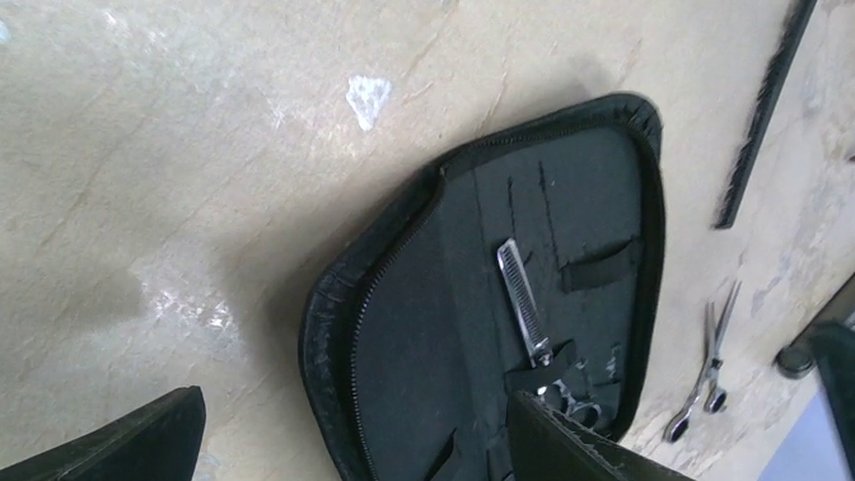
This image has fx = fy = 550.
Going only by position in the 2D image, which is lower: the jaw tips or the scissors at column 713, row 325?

The jaw tips.

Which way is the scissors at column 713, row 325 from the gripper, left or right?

Right.

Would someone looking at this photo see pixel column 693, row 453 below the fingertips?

Yep.

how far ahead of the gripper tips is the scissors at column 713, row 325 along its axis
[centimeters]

18.4 cm.

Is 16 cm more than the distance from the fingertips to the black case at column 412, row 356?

Yep.

